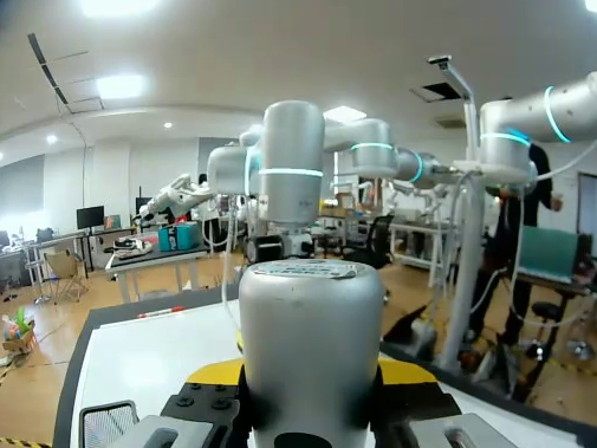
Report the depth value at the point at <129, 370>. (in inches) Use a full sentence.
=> Looking through the camera, the point at <129, 370> is about 13.4 in away.
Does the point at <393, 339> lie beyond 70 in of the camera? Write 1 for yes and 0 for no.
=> 0
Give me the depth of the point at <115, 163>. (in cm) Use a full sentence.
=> Looking through the camera, the point at <115, 163> is about 373.8 cm away.
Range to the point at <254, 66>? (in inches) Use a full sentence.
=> Measured from the camera, the point at <254, 66> is 98.4 in away.
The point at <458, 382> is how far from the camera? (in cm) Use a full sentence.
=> Relative to the camera, the point at <458, 382> sits at a depth of 30.0 cm.
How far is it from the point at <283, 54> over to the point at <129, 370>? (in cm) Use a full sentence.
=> The direct distance between the point at <283, 54> and the point at <129, 370> works out to 284.7 cm.
